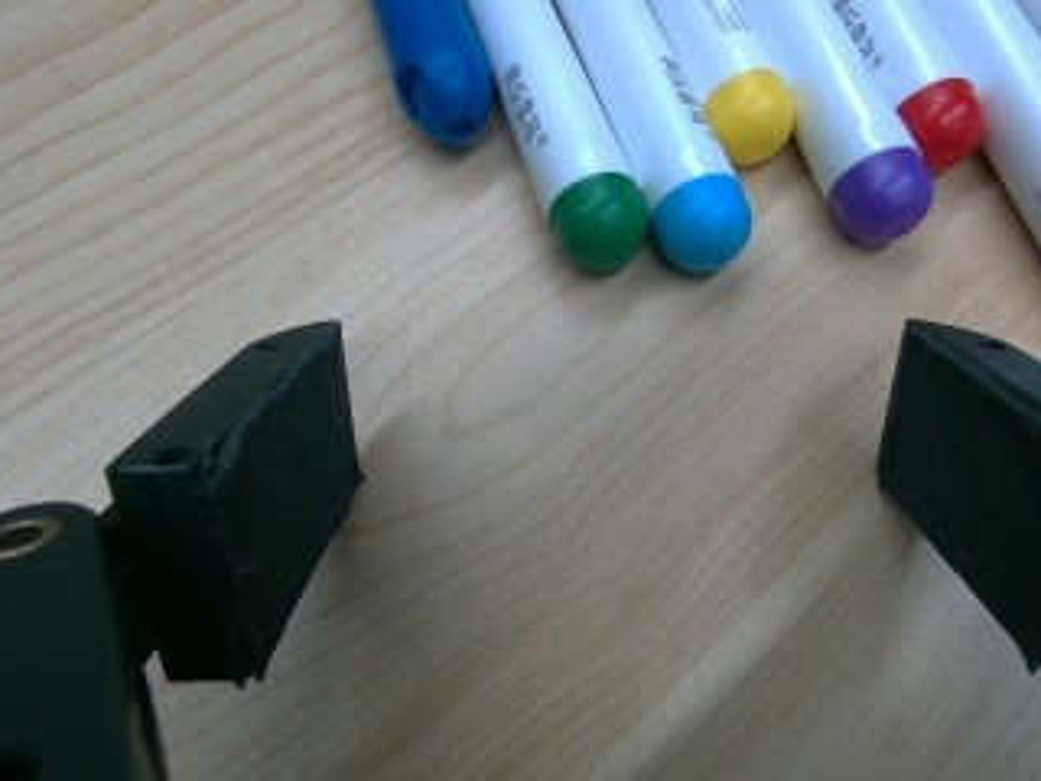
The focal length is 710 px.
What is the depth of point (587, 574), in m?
0.096
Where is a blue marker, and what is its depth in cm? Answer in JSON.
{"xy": [434, 50], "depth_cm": 11.6}
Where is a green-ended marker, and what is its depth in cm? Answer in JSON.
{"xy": [587, 190], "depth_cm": 10.6}
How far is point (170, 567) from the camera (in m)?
0.063
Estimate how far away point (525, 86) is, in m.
0.115
